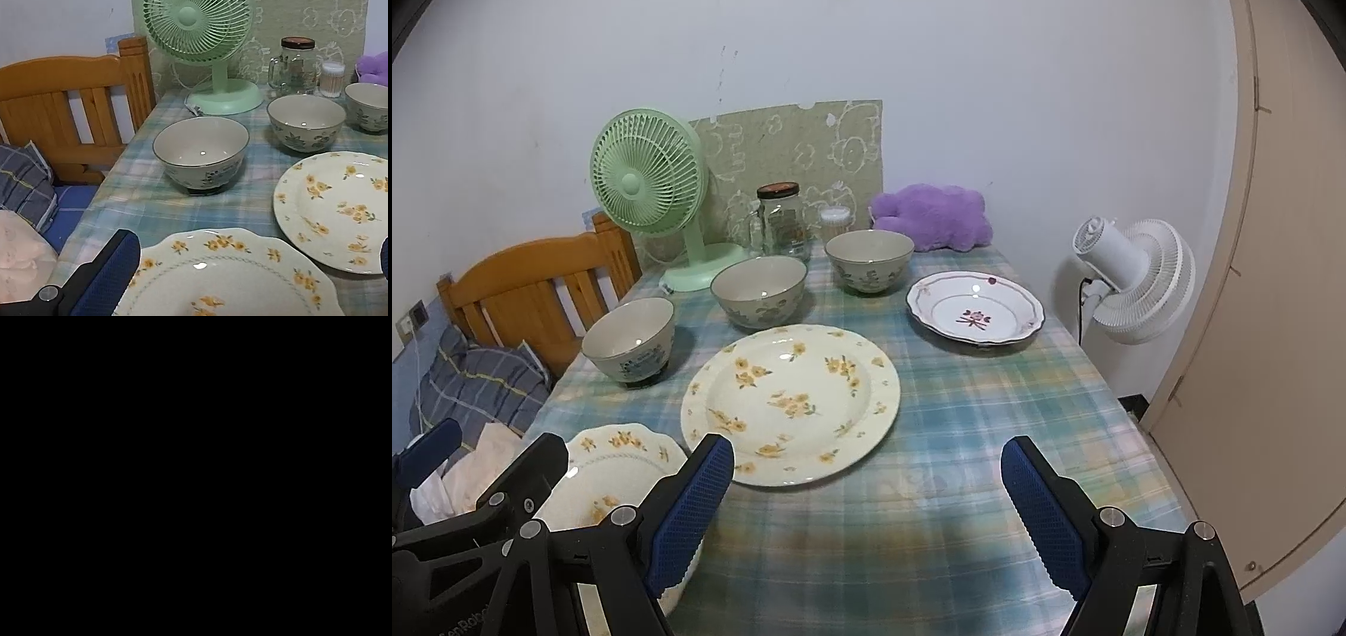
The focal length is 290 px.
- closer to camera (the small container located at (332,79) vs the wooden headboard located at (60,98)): small container
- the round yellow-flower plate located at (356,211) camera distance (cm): 31.3
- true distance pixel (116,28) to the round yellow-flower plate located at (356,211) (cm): 70.4
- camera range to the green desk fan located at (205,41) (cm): 47.8
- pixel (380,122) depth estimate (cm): 41.9
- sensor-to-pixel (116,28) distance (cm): 70.4
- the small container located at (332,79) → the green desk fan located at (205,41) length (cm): 31.2
